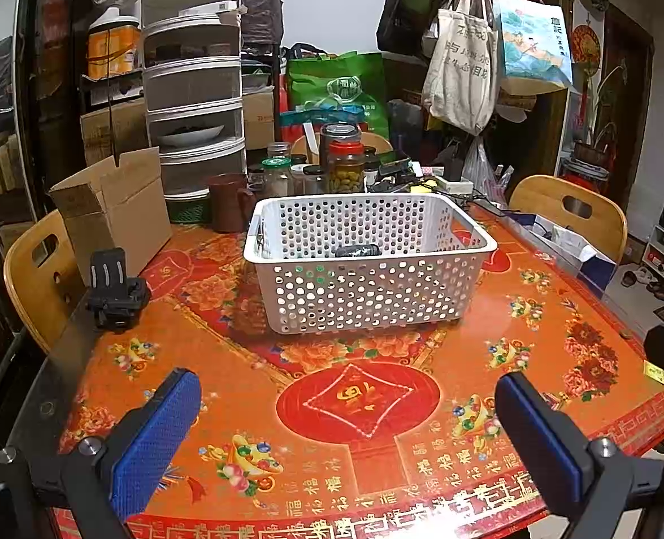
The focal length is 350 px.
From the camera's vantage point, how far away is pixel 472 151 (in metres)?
1.08

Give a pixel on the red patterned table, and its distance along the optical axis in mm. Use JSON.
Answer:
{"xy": [368, 411], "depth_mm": 348}

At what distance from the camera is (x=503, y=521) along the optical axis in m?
0.22

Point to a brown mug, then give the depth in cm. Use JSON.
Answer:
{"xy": [229, 203], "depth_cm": 69.3}

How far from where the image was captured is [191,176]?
728mm

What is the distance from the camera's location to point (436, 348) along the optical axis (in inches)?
16.84

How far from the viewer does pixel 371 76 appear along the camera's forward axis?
1200 mm

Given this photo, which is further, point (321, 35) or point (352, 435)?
point (321, 35)

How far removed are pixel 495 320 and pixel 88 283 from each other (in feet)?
2.29

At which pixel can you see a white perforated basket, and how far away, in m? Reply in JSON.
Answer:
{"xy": [366, 285], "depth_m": 0.396}

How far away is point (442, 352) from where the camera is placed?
0.42 metres

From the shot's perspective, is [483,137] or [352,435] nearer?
[352,435]

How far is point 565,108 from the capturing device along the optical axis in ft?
5.82

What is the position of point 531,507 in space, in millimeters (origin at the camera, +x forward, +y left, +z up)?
(230, -185, -225)

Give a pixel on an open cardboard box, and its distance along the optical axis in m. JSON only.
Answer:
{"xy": [116, 205], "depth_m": 0.488}

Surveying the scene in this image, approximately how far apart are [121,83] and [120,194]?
0.86 meters

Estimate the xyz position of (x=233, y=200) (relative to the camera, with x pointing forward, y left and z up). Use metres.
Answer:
(0.693, 0.206, 0.143)

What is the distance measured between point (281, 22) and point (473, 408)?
134.7 cm

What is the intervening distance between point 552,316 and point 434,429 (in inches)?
11.77

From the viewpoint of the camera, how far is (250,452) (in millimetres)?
303

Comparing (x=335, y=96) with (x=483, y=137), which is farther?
(x=335, y=96)
